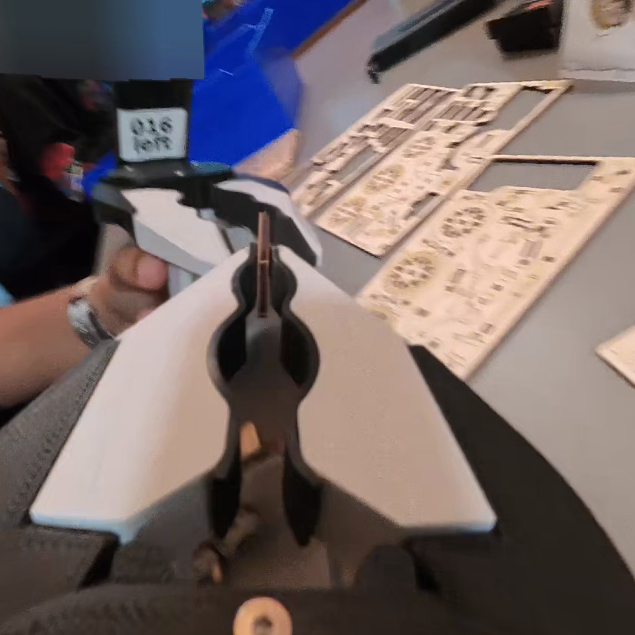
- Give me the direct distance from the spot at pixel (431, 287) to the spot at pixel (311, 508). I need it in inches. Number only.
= 7.9
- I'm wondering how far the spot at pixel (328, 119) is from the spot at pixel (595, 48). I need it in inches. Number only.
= 11.3
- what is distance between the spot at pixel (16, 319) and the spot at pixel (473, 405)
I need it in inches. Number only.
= 16.1
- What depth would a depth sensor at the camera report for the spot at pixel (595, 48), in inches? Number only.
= 11.3
